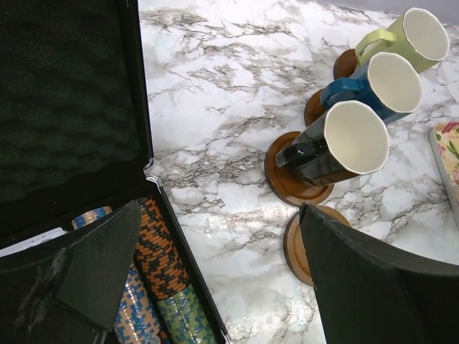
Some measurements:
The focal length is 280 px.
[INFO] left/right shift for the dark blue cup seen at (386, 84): 0.19 m to the right
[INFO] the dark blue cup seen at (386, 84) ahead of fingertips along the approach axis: 0.22 m
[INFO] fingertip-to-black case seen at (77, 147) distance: 0.16 m
